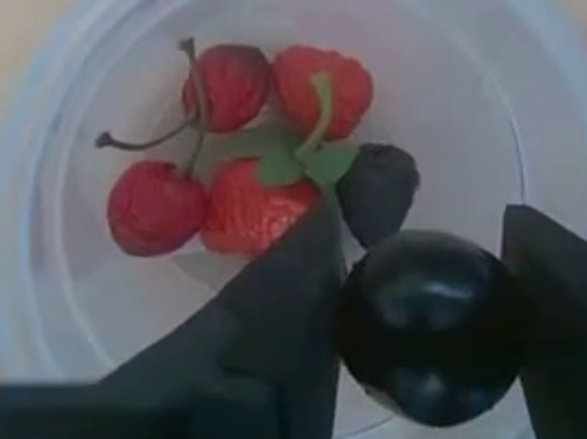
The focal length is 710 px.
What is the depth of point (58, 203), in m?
0.170
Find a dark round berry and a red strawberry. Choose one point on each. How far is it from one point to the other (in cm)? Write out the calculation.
Dark round berry: pixel (436, 314), depth ≈ 8.7 cm
Red strawberry: pixel (304, 60), depth ≈ 16.9 cm
Gap in the image plane ≈ 4.5 cm
Depth gap = 16.9 - 8.7 = 8.2 cm
Total distance = √(gap in the image plane² + depth gap²) = √(4.5² + 8.2²) = 9.4 cm
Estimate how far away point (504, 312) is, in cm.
8.9
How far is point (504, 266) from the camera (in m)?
0.094
